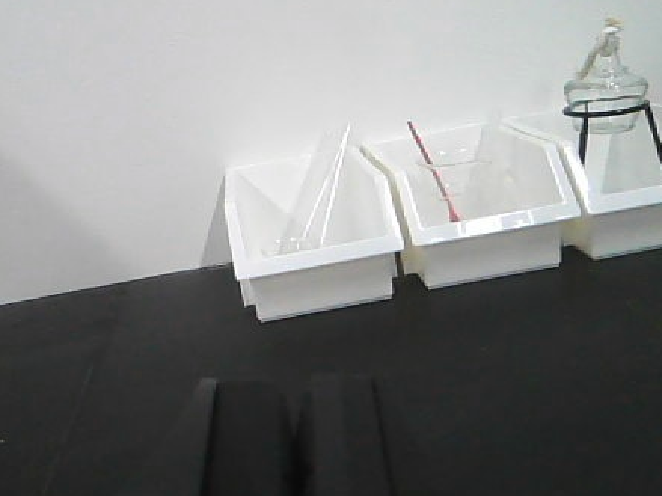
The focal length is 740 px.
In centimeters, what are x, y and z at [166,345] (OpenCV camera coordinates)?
(-14.9, 8.9, 67.5)

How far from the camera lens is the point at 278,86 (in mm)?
836

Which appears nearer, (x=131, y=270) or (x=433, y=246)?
(x=433, y=246)

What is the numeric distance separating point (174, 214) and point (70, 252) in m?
0.128

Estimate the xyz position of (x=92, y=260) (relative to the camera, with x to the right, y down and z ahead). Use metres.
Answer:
(-0.278, 0.014, 0.860)

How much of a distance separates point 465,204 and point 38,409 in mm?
490

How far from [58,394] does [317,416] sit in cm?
57.0

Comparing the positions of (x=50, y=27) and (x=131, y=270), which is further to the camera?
(x=131, y=270)

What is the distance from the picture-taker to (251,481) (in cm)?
9.0

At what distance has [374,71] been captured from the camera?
848 millimetres

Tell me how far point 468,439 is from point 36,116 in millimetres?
591

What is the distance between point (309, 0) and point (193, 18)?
128 millimetres

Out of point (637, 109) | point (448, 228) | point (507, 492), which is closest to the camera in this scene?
point (507, 492)

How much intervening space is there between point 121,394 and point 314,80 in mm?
419

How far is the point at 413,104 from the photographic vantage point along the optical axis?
866 millimetres

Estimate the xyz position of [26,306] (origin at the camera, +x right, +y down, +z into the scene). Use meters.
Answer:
(-0.346, 0.067, 0.837)

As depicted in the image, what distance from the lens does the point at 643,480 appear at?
40.7 centimetres

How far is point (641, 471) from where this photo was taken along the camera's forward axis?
0.414 metres

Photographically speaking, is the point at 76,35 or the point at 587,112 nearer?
the point at 587,112

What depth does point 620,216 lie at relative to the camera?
69.8 centimetres

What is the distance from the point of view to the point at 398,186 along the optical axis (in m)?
0.690

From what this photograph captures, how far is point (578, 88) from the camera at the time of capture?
2.445 feet

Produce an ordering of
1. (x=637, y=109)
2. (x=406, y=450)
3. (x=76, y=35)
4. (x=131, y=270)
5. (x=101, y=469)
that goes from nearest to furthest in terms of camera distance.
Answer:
(x=406, y=450) → (x=101, y=469) → (x=637, y=109) → (x=76, y=35) → (x=131, y=270)
